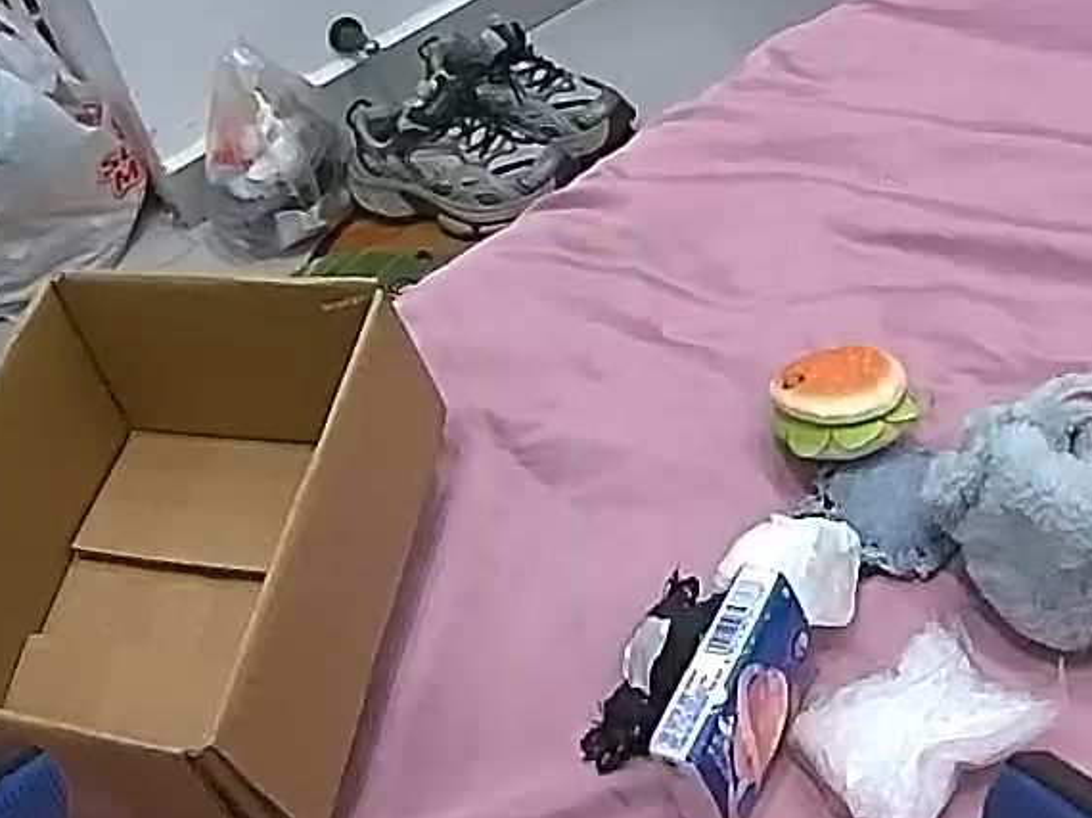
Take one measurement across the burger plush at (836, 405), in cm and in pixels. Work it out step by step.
Real span ≈ 5.3 cm
Edge pixels: (773, 410), (918, 399)
Span in the image = √((918 - 773)² + (410 - 399)²) = 145 px
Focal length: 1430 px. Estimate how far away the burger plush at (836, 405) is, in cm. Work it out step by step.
Distance = focal length × real span / span in the image = 1430 × 5.3 / 145 = 52.3 cm
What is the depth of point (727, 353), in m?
0.588
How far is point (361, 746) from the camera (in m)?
0.503
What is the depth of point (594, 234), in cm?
66.4
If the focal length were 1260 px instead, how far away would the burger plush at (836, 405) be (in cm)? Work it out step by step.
Distance = focal length × real span / span in the image = 1260 × 5.3 / 145 = 46.1 cm
